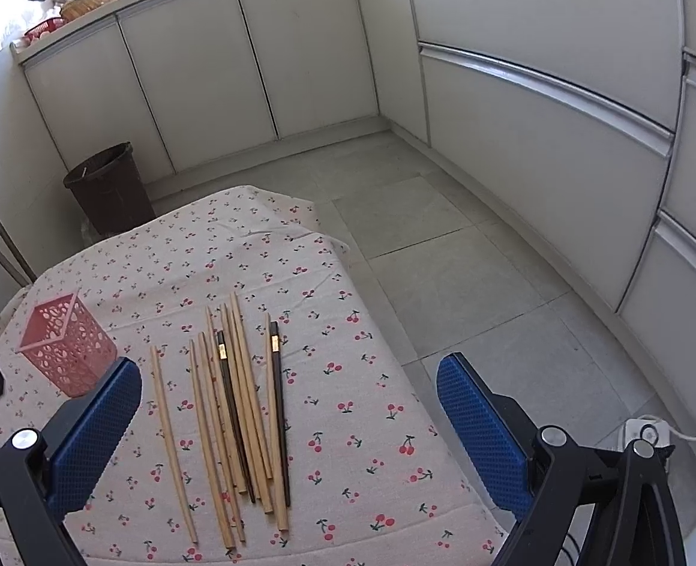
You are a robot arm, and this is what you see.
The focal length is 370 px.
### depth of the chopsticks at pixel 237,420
~32 centimeters

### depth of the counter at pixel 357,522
~24 centimeters

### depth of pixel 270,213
~56 centimeters

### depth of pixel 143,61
~92 centimeters

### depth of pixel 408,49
~90 centimeters

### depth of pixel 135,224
~104 centimeters

